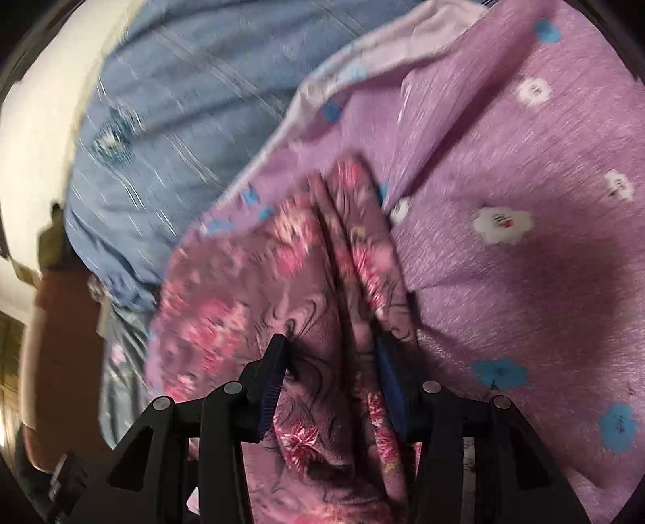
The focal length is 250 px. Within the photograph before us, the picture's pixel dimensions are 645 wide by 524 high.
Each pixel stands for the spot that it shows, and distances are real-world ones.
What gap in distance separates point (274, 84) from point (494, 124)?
271mm

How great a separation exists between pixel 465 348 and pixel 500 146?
110 millimetres

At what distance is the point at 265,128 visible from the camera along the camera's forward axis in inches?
11.51

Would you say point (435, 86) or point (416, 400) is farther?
point (435, 86)

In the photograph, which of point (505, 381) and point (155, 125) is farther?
point (155, 125)

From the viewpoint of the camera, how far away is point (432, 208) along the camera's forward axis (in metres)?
0.115

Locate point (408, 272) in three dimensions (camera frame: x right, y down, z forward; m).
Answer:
(0.041, -0.002, 0.119)

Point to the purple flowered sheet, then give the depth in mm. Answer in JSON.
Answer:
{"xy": [524, 161], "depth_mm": 90}

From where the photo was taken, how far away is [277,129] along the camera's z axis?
27.1 centimetres

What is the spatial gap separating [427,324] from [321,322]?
0.049 m

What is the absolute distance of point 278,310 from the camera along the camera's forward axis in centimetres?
13.2

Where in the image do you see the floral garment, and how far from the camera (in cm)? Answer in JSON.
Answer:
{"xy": [343, 226], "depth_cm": 14.6}

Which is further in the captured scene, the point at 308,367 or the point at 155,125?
the point at 155,125

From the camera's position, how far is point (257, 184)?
29.7 centimetres

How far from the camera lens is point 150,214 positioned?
39.1cm

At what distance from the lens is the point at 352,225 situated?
0.140 meters

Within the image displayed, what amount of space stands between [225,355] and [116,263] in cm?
60.4

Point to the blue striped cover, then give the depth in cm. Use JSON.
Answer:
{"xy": [194, 105], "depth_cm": 25.8}

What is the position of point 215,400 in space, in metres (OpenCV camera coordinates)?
(-0.036, 0.040, 0.067)

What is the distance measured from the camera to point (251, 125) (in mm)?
288
